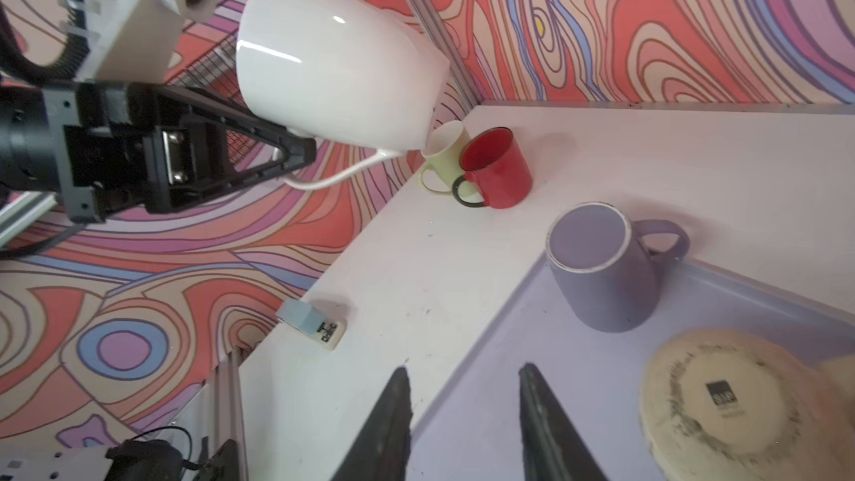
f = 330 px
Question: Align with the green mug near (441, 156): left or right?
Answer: Left

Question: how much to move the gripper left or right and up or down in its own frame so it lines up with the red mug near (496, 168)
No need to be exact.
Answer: Right by 6 centimeters and down by 9 centimeters

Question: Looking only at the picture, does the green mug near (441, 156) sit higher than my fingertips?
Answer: Yes

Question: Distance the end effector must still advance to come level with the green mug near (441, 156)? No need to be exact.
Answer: 43 centimeters

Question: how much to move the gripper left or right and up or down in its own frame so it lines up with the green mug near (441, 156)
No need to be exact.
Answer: Left by 2 centimeters and down by 10 centimeters

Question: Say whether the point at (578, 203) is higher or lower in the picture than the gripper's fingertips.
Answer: Higher

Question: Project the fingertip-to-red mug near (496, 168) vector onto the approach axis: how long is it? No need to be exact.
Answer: 36 centimeters

